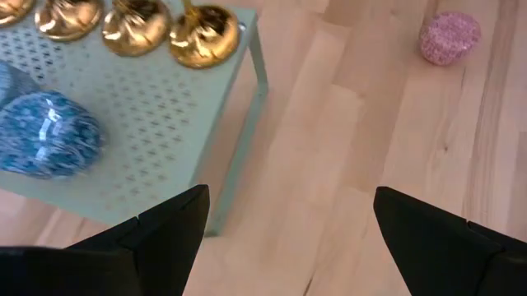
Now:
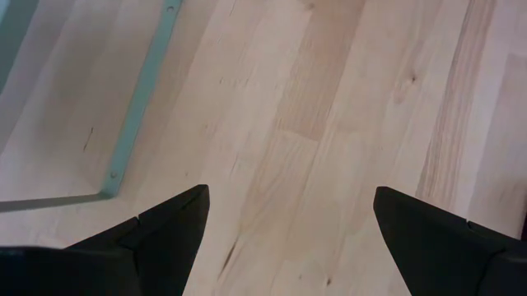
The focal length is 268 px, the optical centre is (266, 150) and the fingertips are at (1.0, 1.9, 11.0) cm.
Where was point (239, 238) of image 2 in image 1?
[314, 275]
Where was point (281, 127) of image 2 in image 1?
[345, 185]
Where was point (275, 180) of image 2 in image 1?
[342, 225]
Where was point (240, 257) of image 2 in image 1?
[315, 293]
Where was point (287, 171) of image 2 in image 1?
[351, 218]
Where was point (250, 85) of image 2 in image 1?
[319, 155]
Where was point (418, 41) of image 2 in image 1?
[446, 120]
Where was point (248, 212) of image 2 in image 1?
[321, 251]
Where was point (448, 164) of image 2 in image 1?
[481, 215]
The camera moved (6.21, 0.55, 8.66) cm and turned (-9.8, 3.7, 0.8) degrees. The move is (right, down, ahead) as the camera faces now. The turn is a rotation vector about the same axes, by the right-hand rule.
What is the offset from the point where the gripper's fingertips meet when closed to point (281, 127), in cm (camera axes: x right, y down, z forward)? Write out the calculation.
Same point in image 1: (345, 185)
Lens distortion: small
With the camera's turn undone = (345, 185) rotated by (9.8, -3.7, -0.8) degrees = (326, 138)
Disparity in x = 326 - 281 = 45 px
Pixels from centre = 326 - 266 = 60 px
Depth = (focal length * move right - pixels from centre * move ahead) / disparity = (268 * 6.21 - 60 * 8.66) / 45 = (1664.28 - 519.6) / 45 = 1144.68 / 45 = 25.4 cm
Right of the camera = (x - centre x) * depth / focal length = (281 - 266) * 25.4 / 268 = 1.4 cm
Down from the camera = (y - centre y) * depth / focal length = (127 - 150) * 25.4 / 268 = -2.2 cm
Offset = (right, down, depth) - fingertips = (1.4, -2.2, 25.4) - (1.0, 1.9, 11.0) = (0.4, -4.1, 14.4) cm
Would closing now pinch that exact spot? no
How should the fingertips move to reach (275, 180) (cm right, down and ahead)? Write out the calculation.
Same point in image 1: (342, 225)
Lens distortion: small
With the camera's turn undone = (342, 225) rotated by (9.8, -3.7, -0.8) degrees = (322, 176)
Disparity in x = 322 - 275 = 47 px
Pixels from centre = 322 - 266 = 56 px
Depth = (focal length * move right - pixels from centre * move ahead) / disparity = (268 * 6.21 - 56 * 8.66) / 47 = (1664.28 - 484.96) / 47 = 1179.32 / 47 = 25.1 cm
Right of the camera = (x - centre x) * depth / focal length = (275 - 266) * 25.1 / 268 = 0.8 cm
Down from the camera = (y - centre y) * depth / focal length = (180 - 150) * 25.1 / 268 = 2.8 cm
Offset = (right, down, depth) - fingertips = (0.8, 2.8, 25.1) - (1.0, 1.9, 11.0) = (-0.2, 0.9, 14.1) cm
Would closing now pinch that exact spot? no
